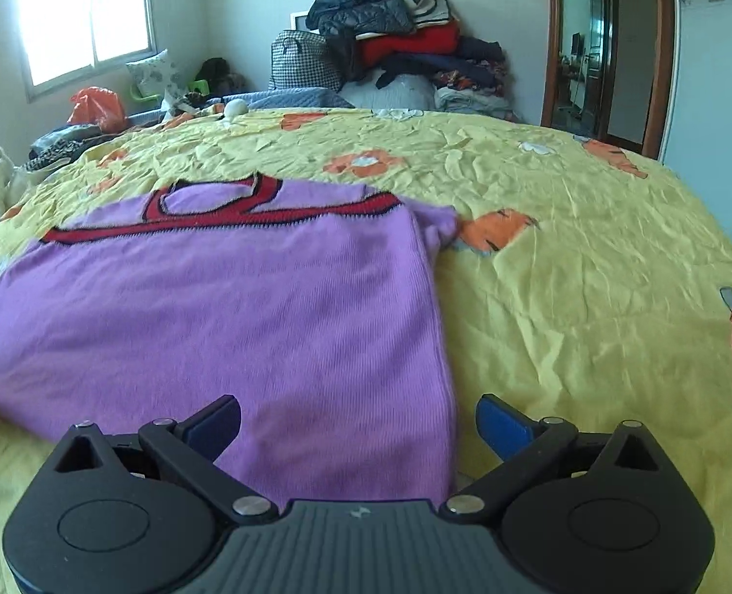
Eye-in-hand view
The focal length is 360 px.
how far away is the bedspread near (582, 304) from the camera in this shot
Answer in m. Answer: 0.20
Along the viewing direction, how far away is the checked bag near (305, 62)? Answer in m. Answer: 1.63
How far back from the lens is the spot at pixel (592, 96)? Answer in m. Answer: 2.86
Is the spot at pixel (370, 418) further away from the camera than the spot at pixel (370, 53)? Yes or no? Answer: No
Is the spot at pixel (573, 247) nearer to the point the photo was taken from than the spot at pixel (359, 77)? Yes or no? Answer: Yes
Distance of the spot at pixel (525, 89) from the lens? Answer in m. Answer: 1.84
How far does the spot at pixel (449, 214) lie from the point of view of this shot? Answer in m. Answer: 0.28
